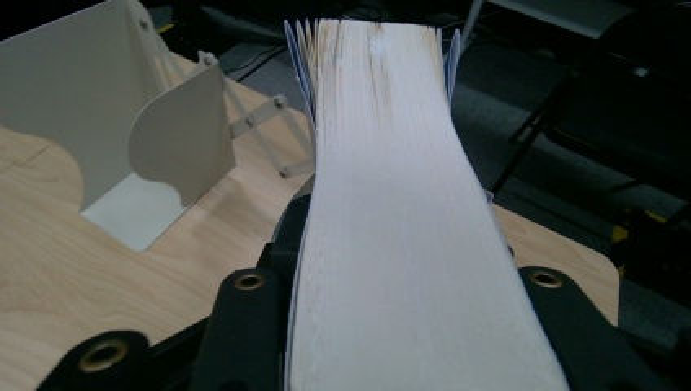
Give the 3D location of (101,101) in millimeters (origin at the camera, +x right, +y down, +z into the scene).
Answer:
(-228, -88, 330)

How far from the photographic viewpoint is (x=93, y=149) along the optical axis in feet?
1.133

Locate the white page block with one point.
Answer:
[391,188]

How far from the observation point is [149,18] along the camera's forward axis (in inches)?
12.30

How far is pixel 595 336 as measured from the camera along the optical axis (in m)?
0.058

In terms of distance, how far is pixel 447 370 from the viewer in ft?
0.182

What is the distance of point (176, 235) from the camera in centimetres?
36.5

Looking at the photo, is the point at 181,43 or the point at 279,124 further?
the point at 181,43

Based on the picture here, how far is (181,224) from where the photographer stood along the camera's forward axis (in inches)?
14.68

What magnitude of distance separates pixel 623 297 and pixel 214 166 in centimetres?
130.4

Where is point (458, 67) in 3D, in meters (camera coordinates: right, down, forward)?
(0.555, -0.623, 1.722)

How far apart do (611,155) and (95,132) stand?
1065 mm

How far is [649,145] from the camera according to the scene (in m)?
0.881

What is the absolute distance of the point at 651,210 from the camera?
130.7 centimetres

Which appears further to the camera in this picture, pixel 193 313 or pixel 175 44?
pixel 175 44

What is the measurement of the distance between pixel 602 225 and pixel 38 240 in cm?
150.6

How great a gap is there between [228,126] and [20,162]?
252mm

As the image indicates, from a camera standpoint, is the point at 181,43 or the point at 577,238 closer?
the point at 577,238
